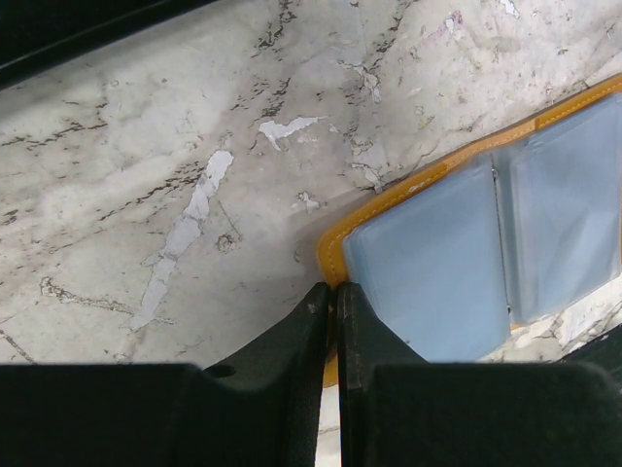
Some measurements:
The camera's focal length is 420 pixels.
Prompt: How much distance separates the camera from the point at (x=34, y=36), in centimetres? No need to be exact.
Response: 10

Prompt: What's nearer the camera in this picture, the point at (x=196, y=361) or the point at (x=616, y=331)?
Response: point at (x=196, y=361)

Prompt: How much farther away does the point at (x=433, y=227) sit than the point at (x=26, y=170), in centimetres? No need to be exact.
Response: 4

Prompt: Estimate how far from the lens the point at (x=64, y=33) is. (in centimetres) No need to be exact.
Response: 10

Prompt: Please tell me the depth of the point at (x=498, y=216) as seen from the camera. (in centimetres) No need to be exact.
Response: 16

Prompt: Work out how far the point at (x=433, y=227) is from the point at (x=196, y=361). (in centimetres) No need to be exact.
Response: 10

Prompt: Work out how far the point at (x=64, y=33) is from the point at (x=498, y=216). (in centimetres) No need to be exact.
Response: 15

